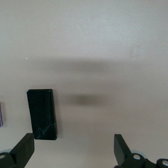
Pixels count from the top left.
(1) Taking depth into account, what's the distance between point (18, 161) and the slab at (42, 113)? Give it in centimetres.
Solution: Close to 27.3cm.
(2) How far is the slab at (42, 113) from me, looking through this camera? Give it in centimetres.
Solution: The camera is 38.1cm from the slab at (42, 113).
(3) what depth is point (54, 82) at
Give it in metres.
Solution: Close to 0.366m.
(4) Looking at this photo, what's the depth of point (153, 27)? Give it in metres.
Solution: I'd say 0.313m.
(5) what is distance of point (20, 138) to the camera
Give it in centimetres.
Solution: It's 42.2cm away.
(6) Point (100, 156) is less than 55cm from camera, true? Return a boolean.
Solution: True
